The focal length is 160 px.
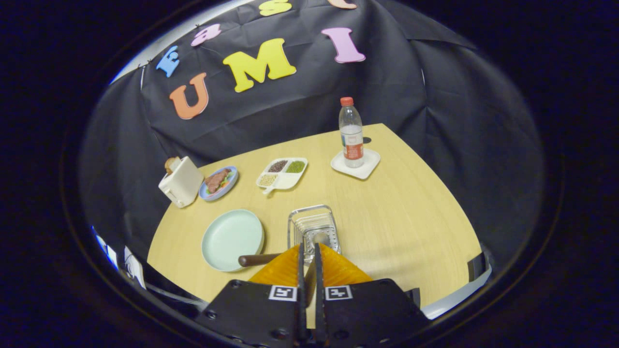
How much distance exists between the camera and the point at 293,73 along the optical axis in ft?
2.06

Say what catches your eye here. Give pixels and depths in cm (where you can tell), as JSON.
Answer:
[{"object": "wire cutlery holder", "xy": [312, 223]}, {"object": "white coaster", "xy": [369, 164], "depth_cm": 43.8}, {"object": "white toaster", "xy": [181, 181], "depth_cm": 45.7}, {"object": "water bottle", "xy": [351, 133]}, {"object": "wooden table", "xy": [411, 226], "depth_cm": 25.9}, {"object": "pale green plate", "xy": [231, 238], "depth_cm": 33.5}]

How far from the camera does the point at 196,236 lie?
1.179ft

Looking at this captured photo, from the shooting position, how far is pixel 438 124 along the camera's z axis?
0.59 meters

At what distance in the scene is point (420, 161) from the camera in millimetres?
405

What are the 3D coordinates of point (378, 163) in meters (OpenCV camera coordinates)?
(0.197, -0.047, 0.443)

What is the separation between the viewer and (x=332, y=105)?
0.75 m

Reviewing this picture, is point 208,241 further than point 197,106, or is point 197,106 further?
point 197,106

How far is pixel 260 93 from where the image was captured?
2.252 ft

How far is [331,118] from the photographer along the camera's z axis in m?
0.80

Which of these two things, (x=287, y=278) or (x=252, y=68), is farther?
(x=252, y=68)

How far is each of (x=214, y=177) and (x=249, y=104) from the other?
496 mm

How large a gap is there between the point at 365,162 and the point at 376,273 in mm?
350

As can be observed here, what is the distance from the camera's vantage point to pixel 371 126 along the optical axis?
2.204 ft

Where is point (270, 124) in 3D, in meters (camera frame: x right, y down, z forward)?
(-0.245, -0.338, 0.804)

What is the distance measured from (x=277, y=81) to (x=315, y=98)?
9.13 inches

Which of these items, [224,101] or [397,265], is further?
[224,101]

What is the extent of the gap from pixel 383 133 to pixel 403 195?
0.39 metres
